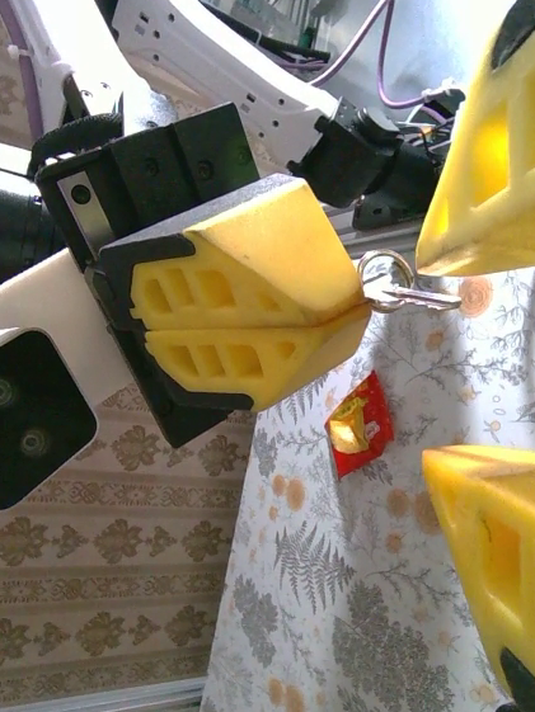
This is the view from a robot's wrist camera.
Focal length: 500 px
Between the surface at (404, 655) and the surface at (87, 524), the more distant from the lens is the surface at (87, 524).
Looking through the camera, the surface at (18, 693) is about 67 centimetres away.
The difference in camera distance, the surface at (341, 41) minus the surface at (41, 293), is 58 centimetres.
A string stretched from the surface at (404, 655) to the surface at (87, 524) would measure 46 centimetres.
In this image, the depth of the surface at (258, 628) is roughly 65 centimetres.
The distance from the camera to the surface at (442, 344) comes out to 48 centimetres.
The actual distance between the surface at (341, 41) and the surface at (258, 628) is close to 85 centimetres.
